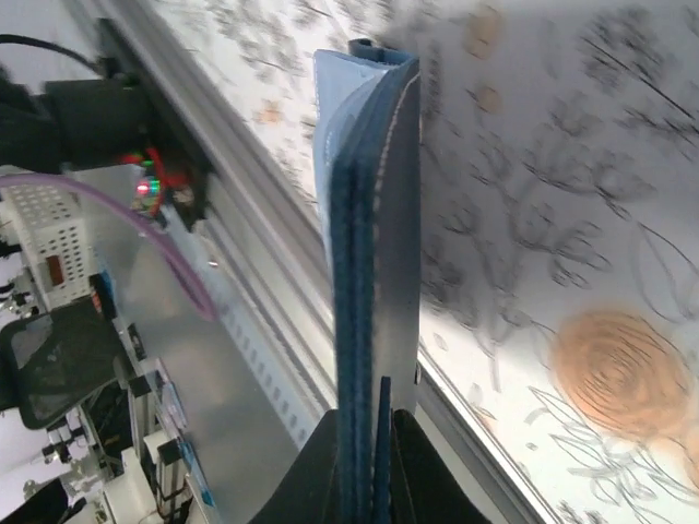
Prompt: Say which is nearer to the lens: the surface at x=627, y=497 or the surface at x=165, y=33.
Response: The surface at x=627, y=497

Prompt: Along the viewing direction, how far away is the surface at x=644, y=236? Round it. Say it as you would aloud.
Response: Twelve centimetres

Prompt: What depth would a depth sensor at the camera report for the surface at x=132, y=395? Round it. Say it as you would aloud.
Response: Seventy centimetres

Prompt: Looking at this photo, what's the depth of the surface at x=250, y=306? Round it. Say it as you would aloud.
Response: Thirty-three centimetres

